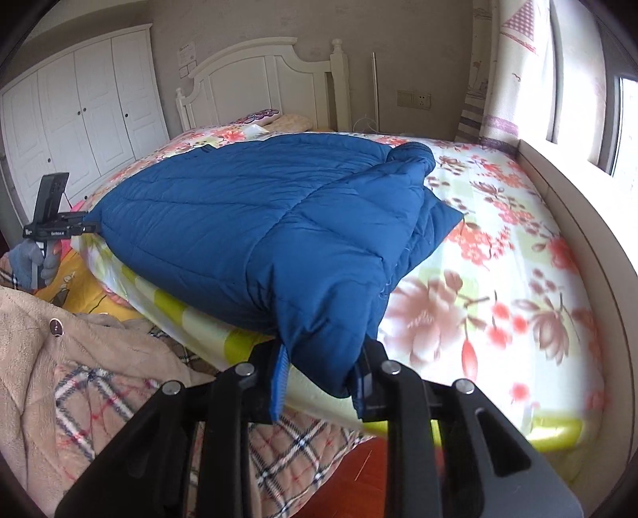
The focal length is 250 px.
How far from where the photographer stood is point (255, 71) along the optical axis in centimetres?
121.4

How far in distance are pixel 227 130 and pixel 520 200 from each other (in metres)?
0.86

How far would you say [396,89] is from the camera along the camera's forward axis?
3.395ft

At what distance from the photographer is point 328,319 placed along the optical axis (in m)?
0.10

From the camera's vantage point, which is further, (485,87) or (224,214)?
(485,87)

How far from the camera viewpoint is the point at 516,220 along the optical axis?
0.820ft

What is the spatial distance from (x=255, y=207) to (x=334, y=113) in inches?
54.13

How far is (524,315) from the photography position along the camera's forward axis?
152mm

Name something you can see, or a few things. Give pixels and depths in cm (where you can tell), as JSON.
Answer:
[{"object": "wardrobe", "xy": [80, 112]}, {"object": "sheet", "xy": [499, 259], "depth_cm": 20.3}, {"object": "jacket", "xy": [279, 223], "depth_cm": 13.3}, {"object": "white headboard", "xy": [259, 88], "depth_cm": 129.3}]

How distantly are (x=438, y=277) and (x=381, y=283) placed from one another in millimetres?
111

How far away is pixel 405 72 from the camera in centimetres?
94.8

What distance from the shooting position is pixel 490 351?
0.14 meters

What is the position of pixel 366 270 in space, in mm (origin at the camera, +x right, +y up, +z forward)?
(21, -3, 112)

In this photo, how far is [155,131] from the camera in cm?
190.5

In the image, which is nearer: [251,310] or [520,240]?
[251,310]

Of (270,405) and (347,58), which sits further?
(347,58)

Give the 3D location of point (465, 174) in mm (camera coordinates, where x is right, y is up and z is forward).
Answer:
(251, 153, 355)

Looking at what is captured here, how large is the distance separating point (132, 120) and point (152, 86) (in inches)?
16.62
